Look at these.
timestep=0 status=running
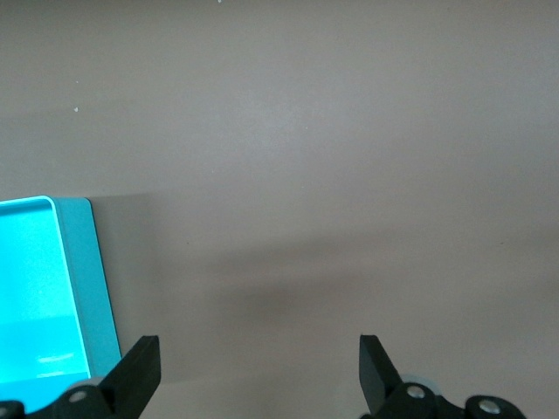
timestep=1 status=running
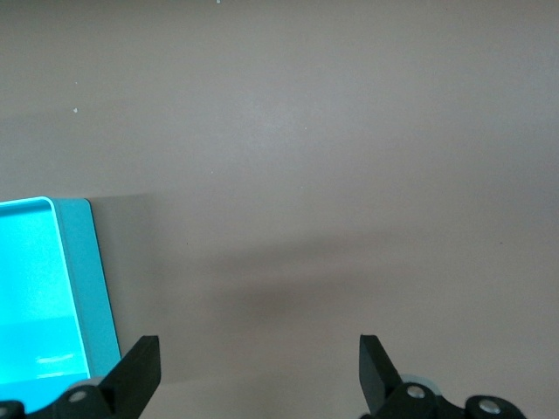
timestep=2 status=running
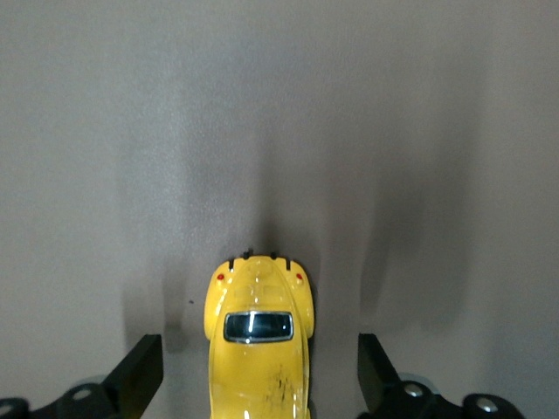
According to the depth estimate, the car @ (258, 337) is 12.1 cm from the camera.
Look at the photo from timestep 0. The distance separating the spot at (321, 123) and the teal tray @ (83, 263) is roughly 42.0 cm.
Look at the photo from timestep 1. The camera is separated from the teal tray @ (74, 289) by 47.0 cm.
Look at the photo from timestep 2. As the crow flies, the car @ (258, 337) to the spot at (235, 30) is 12.2 cm.
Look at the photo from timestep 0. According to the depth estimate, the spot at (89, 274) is 51.4 cm from the camera.
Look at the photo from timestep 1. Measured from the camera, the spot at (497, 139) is 54.1 cm away.
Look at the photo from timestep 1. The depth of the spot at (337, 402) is 60.0 cm.
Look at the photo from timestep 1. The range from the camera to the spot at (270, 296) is 57.3 cm.
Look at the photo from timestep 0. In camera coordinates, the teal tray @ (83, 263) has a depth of 50.1 cm.
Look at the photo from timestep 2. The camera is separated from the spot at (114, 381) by 11.5 cm.
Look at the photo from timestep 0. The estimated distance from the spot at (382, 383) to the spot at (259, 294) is 47.0 cm.
